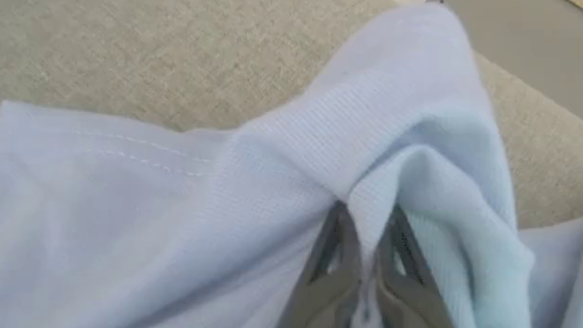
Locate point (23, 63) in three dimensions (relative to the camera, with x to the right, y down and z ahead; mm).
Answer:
(-88, -33, 162)

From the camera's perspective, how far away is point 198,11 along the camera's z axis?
17.5 centimetres

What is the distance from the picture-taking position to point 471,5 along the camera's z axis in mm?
631

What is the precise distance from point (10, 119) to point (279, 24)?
0.092m

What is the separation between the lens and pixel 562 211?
5.81 inches

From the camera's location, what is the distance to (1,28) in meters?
0.168

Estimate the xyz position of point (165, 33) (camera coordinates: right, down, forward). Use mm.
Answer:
(-44, -46, 169)

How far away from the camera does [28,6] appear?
17.3 centimetres

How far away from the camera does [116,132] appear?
0.469 feet

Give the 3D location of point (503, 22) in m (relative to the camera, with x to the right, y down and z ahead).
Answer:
(0.297, -0.200, 0.617)

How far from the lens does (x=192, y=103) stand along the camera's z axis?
0.512 feet

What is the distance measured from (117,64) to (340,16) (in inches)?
3.31

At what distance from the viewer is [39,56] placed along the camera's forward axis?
0.163 metres

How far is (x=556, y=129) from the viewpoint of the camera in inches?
6.59
